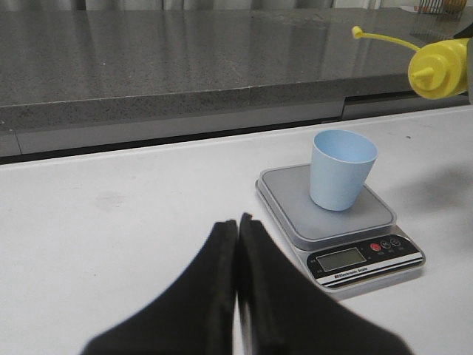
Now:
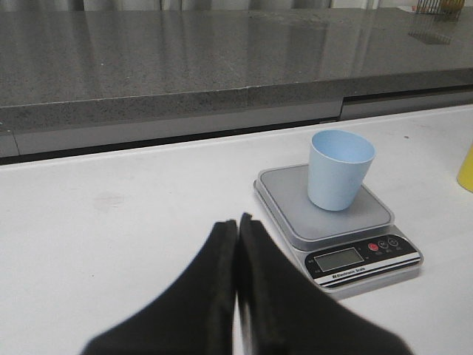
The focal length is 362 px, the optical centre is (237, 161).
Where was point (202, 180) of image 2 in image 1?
[204, 180]
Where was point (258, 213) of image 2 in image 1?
[259, 213]
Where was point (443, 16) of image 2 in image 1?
[445, 16]
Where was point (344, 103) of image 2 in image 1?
[346, 103]
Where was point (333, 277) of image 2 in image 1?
[335, 277]
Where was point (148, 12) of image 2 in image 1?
[149, 12]
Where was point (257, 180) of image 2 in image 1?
[259, 179]
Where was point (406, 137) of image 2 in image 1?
[408, 137]
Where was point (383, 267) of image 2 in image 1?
[386, 267]
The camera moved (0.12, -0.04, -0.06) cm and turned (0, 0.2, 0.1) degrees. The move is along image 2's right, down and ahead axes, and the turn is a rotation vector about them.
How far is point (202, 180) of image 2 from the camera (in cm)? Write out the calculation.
In image 1: (204, 180)
Lens distortion: small
With the camera's turn undone = (204, 180) rotated by (0, -0.2, -0.1) degrees = (203, 180)
Shift in x = 203 - 202 = 1 px, too small to triangulate
Estimated depth: about 56.0 cm
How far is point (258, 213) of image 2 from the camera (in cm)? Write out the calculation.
In image 1: (259, 213)
Lens distortion: small
With the camera's turn undone = (259, 213) rotated by (0, -0.2, -0.1) degrees = (258, 213)
Shift in x = 258 - 258 = 0 px, too small to triangulate
Estimated depth: about 50.3 cm
